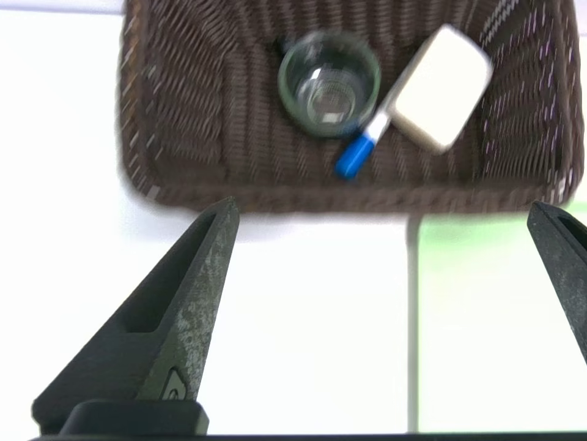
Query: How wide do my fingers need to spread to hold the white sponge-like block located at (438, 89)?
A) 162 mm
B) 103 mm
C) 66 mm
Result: C)
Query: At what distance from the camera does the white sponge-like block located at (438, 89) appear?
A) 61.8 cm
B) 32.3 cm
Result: B)
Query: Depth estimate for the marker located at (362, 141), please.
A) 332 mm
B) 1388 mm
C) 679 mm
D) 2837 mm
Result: A)
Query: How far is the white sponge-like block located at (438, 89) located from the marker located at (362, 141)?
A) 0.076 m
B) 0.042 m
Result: A)
